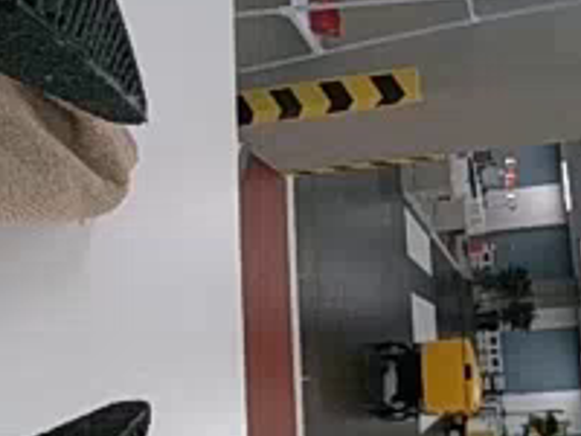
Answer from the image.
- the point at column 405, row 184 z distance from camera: 685.0 centimetres
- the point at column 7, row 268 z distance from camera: 34.2 centimetres
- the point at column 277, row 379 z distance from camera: 279.1 centimetres
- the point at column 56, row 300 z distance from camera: 37.0 centimetres
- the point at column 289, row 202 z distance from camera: 320.8 centimetres
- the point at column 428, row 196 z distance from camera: 774.0 centimetres
